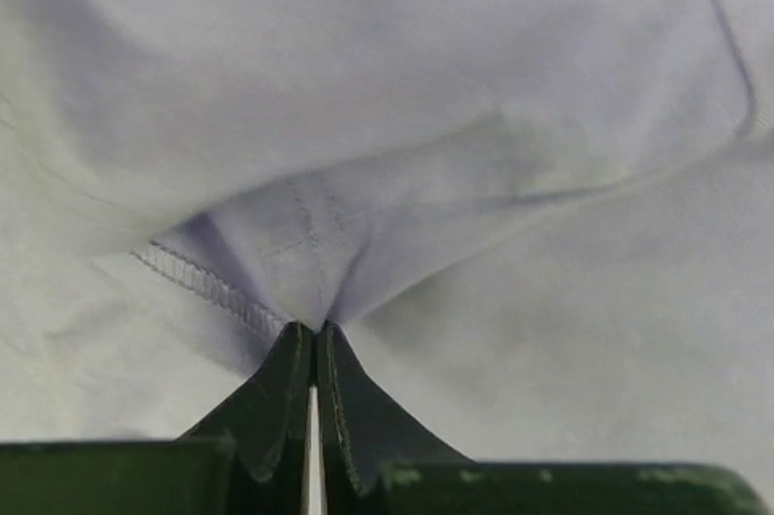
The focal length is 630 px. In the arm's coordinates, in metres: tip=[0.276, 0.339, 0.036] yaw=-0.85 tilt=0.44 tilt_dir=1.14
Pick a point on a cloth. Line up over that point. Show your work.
Cloth: pixel (133, 120)
Where the gripper would land: (331, 291)
Gap right in the image ≈ -0.050 m
Gap up in the image ≈ 0.044 m
Image right, in the arm's axes = (cos(yaw), sin(yaw)) = (cos(-0.85), sin(-0.85)) = (0.660, -0.751)
Image up, in the arm's axes = (-sin(yaw), cos(yaw)) = (0.751, 0.660)
Move = gap right · image right + gap up · image up = -0.050 · (0.660, -0.751) + 0.044 · (0.751, 0.660) = (0.000, 0.067) m
New position = tip + move = (0.276, 0.339) + (0.000, 0.067) = (0.276, 0.406) m
Length of the move = √(0.000² + 0.067²) = 0.067 m
Already lined up (within 0.02 m)? 0.067 ≥ 0.02, so no
